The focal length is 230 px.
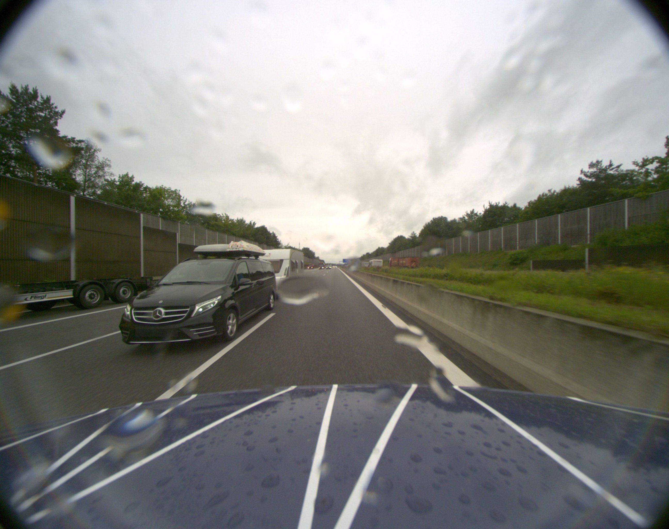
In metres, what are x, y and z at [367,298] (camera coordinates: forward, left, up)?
(11.47, -1.57, -1.51)

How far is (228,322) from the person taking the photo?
4946mm

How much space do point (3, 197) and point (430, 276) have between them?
20406 mm

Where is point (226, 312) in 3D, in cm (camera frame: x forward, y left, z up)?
(488, 227, -94)

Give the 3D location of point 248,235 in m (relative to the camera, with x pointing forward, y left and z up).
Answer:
(70.69, 26.17, 9.48)

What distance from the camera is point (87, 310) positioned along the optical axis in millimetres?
10539

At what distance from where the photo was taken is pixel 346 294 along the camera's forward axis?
13.1 meters

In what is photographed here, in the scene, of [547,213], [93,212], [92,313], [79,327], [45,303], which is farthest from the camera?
[547,213]

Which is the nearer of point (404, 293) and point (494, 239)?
point (404, 293)

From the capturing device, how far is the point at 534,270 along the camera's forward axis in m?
27.2

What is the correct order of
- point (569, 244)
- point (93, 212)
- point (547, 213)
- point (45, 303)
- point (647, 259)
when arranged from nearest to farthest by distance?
point (45, 303) < point (93, 212) < point (647, 259) < point (569, 244) < point (547, 213)

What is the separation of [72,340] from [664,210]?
41.7m

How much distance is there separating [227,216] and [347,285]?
51999 mm

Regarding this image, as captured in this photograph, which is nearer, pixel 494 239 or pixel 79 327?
pixel 79 327

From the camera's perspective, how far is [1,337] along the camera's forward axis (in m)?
6.43

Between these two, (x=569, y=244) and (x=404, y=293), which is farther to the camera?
(x=569, y=244)

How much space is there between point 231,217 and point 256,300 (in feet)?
202

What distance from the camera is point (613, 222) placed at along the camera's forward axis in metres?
28.5

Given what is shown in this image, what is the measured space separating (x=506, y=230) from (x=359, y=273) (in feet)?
128

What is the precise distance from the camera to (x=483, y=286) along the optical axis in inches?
254

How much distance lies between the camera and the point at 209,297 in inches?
180

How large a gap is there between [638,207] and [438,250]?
171 ft

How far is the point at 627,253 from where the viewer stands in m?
18.6
